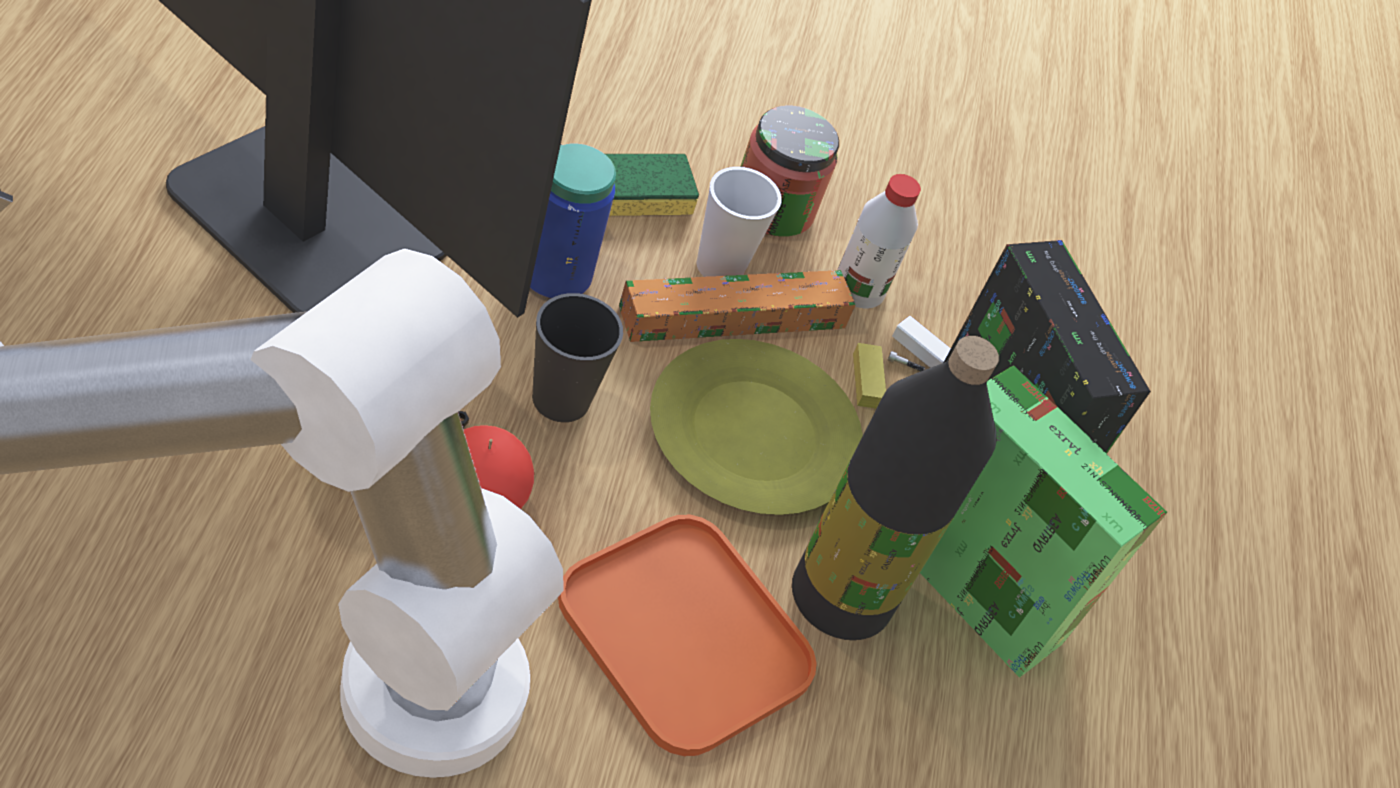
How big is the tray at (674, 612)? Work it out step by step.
Actual size ≈ 18.3 cm
Endpoints: (622, 540), (753, 723)
Size in pixels = √((753 - 622)² + (723 - 540)²) = 225 px
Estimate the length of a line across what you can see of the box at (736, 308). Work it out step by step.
Actual size ≈ 5.4 cm
Endpoints: (735, 275), (738, 334)
Size in pixels = √((738 - 735)² + (334 - 275)²) = 59 px
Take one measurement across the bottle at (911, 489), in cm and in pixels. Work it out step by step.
Actual size ≈ 8.5 cm
Endpoints: (851, 459), (956, 512)
Size in pixels = √((956 - 851)² + (512 - 459)²) = 118 px
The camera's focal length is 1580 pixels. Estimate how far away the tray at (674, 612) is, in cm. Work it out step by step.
Distance = focal length · actual size / size in pixels = 1580 · 18.3 / 225 = 128.5 cm
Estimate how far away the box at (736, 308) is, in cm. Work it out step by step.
Distance = focal length · actual size / size in pixels = 1580 · 5.4 / 59 = 144.6 cm
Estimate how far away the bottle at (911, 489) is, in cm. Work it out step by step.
Distance = focal length · actual size / size in pixels = 1580 · 8.5 / 118 = 113.8 cm
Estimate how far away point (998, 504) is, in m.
1.225
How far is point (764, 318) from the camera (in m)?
1.448
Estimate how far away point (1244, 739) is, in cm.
130.4
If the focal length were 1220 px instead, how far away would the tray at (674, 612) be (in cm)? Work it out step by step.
Distance = focal length · actual size / size in pixels = 1220 · 18.3 / 225 = 99.2 cm
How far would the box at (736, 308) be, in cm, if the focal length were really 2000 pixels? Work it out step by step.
Distance = focal length · actual size / size in pixels = 2000 · 5.4 / 59 = 183.1 cm
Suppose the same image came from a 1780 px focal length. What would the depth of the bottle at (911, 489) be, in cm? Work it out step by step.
Distance = focal length · actual size / size in pixels = 1780 · 8.5 / 118 = 128.2 cm
